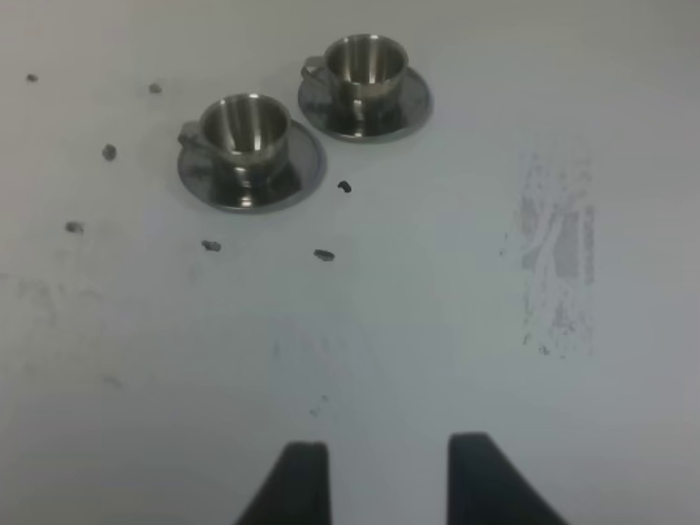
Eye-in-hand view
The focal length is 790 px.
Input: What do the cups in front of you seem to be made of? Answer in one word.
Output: Metal.
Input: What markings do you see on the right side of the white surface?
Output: There is a patch of grey, streaky smudges on the right side of the white surface.
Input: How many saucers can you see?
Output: I can see two saucers.
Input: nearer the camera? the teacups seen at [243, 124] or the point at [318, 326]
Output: Going with the point at [318, 326].
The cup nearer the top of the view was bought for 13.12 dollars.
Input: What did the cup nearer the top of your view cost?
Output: It cost 13.12 dollars.
